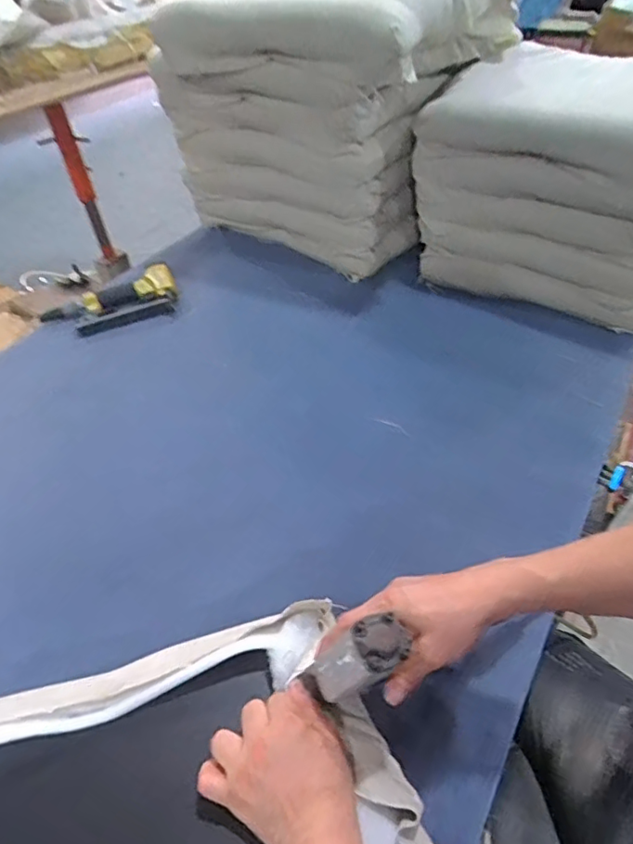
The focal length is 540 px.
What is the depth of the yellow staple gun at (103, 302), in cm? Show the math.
Endpoints: (42, 322), (169, 268)
Actual size ≈ 26.8 cm
Size in the image = sqrt((169 - 42)^2 + (322 - 268)^2) = 138 px
Distance = focal length * actual size / size in the image = 540 * 26.8 / 138 = 104.9 cm
